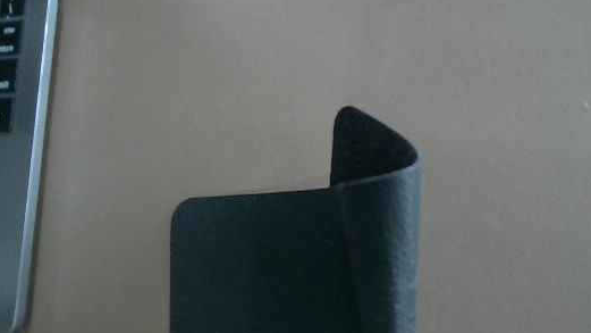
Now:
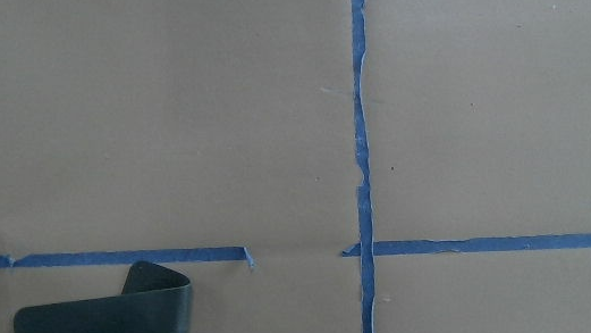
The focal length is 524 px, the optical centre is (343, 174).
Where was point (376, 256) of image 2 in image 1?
out of view
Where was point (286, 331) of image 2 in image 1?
[547, 80]
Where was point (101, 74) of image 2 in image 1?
out of view
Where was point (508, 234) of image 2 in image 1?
out of view
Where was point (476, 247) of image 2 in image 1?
out of view
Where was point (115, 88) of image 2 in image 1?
out of view
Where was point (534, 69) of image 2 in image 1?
out of view
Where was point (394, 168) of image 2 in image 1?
out of view
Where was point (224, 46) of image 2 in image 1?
out of view
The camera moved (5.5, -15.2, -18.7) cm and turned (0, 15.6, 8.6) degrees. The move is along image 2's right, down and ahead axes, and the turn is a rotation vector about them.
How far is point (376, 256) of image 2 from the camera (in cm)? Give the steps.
Match in image 1: out of view, so can't triangulate
Depth by eye ≈ 37.7 cm
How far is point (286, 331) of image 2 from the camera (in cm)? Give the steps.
Match in image 1: (547, 80)
Lens distortion: small
Without the rotation = (547, 80) rotated by (0, -15.6, -8.6) degrees = (381, 68)
Shift in y = 68 - 331 = -263 px
Pixels from centre = 68 - 174 = -106 px
Depth = (focal length * move down - pixels from centre * move ahead) / shift = (524 * (-15.2) - (-106) * (-18.7)) / (-263) = (-7964.8 - 1982.2) / (-263) = -9947 / (-263) = 37.8 cm
